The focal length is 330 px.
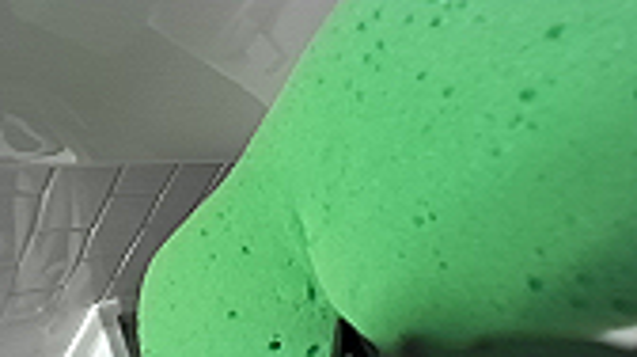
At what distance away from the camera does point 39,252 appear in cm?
50.8

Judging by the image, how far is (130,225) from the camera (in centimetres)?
57.6

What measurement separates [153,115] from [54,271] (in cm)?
49.3

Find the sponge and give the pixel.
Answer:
(456,172)

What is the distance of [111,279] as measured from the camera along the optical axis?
25.72 inches

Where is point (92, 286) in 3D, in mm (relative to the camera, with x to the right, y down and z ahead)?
(-421, 205, 640)

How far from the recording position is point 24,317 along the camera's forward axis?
595mm

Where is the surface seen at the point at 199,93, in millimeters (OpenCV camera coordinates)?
(-80, -64, 241)

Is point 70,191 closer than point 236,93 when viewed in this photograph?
No

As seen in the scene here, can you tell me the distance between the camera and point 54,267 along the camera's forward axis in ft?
1.798

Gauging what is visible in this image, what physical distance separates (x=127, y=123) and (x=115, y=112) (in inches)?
0.53

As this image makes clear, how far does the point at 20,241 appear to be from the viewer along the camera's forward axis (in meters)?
0.476

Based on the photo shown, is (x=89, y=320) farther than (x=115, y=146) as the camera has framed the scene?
Yes

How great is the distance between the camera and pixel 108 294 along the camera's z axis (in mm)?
684

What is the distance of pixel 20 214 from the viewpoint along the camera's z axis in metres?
0.445

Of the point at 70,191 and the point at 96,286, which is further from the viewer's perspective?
the point at 96,286

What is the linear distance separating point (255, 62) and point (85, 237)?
0.473 meters

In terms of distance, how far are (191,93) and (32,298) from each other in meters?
0.583
